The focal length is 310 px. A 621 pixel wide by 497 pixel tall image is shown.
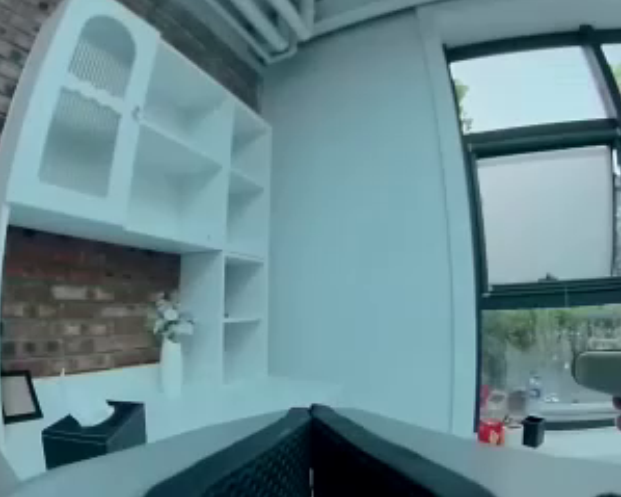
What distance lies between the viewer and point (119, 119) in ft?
2.340

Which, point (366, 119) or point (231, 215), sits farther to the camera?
point (366, 119)

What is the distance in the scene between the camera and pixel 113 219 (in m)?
0.697

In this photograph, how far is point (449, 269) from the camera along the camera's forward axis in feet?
4.242

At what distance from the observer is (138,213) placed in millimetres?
1024

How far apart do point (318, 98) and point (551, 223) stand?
1.456m

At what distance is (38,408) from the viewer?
58.2 cm

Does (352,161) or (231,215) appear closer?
(231,215)

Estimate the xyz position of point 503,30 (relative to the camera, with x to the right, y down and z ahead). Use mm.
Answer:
(1179, -1320, 1518)

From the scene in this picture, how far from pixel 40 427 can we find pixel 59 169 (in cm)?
60.7

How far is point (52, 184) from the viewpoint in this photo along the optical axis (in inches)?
22.30

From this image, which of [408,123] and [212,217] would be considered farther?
[408,123]

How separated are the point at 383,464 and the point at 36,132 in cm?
81.4

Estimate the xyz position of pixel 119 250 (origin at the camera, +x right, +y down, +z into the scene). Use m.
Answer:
(-0.682, 0.007, 1.012)

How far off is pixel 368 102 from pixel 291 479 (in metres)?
1.734

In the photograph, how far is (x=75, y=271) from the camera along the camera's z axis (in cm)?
85.9

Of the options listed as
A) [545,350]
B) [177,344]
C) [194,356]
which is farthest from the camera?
[545,350]

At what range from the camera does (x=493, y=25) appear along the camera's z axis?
58.88 inches

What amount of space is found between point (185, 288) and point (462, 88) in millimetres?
1873

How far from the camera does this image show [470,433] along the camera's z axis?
1144 millimetres

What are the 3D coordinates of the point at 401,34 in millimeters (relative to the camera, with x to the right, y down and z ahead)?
(528, -1218, 1559)

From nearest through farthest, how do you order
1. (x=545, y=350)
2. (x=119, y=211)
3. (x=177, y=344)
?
(x=119, y=211), (x=177, y=344), (x=545, y=350)

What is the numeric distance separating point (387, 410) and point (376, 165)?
45.01 inches
